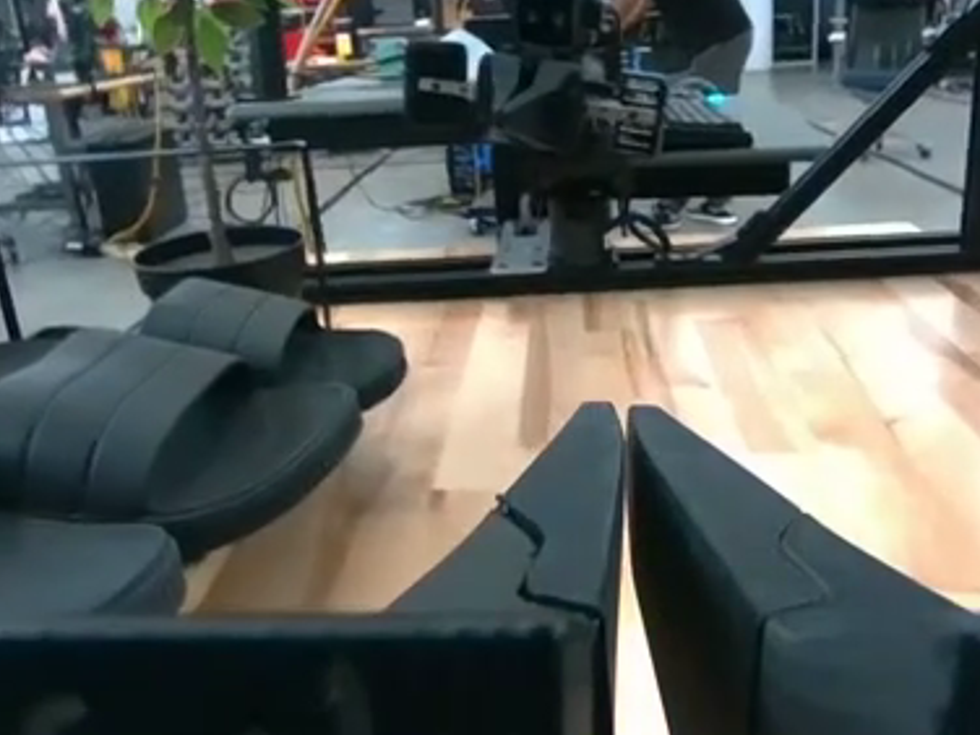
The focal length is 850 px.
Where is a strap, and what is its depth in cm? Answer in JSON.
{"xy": [238, 321], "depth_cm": 44.8}
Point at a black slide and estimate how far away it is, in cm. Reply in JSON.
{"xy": [134, 431], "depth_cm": 34.2}
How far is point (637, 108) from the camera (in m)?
0.630
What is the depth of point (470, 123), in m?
0.632
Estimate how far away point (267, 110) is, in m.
1.117
